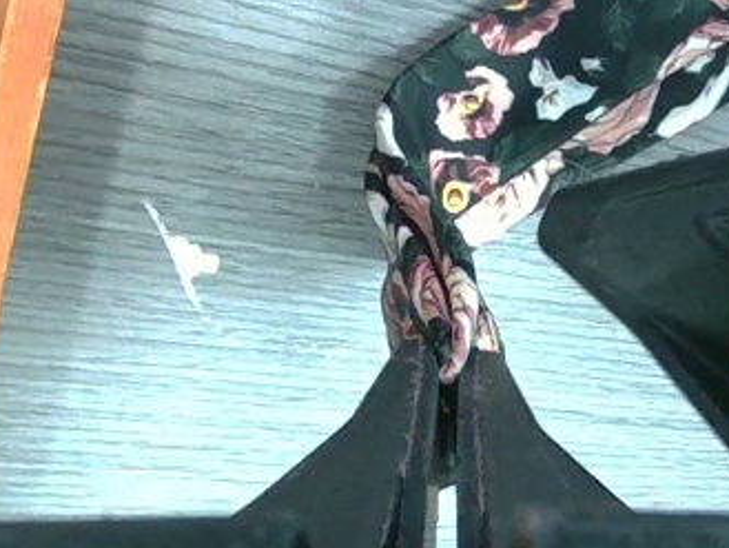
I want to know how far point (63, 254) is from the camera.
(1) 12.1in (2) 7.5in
(2)
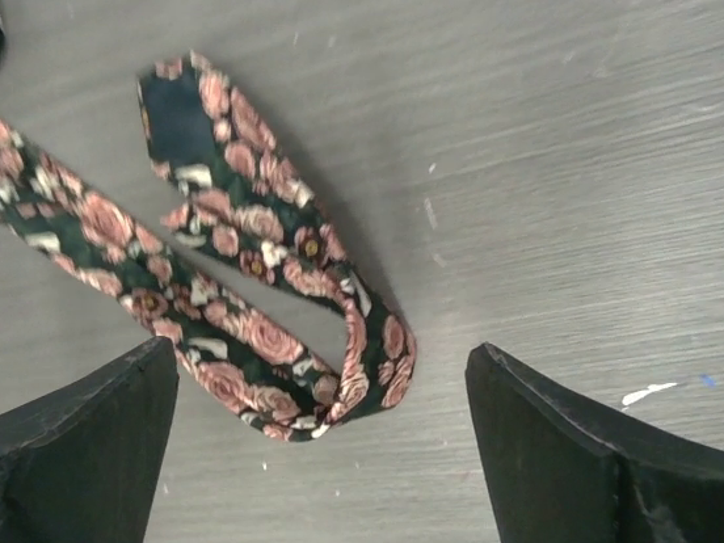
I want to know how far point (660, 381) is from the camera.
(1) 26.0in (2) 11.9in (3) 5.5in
(2)
